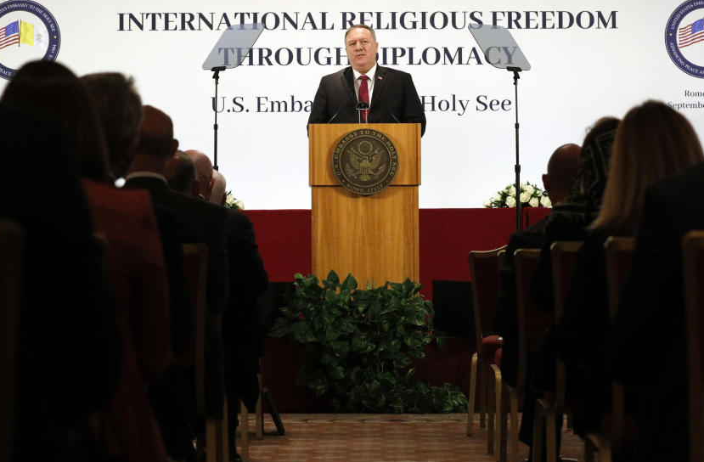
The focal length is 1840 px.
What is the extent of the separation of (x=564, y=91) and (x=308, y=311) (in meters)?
6.70

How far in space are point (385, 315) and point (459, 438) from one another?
3.40 feet

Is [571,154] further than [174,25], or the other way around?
[174,25]

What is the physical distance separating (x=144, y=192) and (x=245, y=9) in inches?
471

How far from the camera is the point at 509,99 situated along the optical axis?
15041mm

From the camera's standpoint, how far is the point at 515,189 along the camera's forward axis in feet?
35.8

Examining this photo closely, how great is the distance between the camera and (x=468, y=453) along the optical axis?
7.46 metres

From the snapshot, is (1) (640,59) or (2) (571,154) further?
(1) (640,59)

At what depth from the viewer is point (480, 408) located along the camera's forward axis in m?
9.42

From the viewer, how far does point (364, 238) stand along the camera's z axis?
934 cm

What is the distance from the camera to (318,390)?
919cm

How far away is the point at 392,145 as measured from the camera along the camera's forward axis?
9248 millimetres

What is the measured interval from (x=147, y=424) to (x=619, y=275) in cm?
129

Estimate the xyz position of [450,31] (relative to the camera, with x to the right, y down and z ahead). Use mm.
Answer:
(802, -1622, 14961)

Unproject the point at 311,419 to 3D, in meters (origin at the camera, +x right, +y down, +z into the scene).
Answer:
(-0.20, 0.93, 9.06)

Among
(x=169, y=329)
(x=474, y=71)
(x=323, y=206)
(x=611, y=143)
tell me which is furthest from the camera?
(x=474, y=71)

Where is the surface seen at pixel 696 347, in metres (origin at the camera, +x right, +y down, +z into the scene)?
(0.53, 0.18, 2.84)

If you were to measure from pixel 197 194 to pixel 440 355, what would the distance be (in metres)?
3.29

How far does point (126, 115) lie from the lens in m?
3.52

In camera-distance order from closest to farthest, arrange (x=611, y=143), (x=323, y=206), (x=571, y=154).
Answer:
(x=611, y=143), (x=571, y=154), (x=323, y=206)

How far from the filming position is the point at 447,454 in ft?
24.3

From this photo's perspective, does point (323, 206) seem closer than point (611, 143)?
No

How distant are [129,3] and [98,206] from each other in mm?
12389
